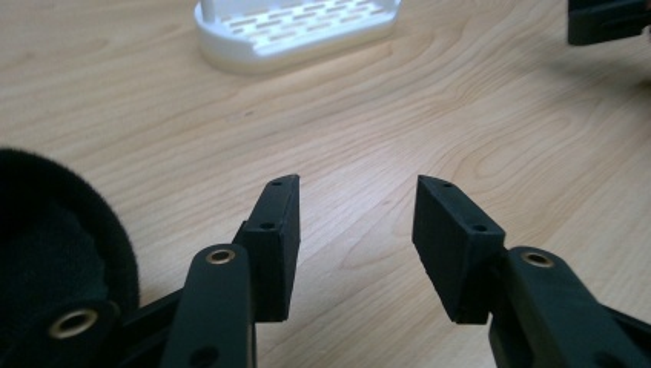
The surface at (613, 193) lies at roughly 18.9 centimetres from the camera.
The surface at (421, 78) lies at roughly 24.1 centimetres from the camera.
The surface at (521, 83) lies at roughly 25.3 centimetres from the camera.
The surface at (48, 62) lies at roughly 20.7 centimetres from the camera.
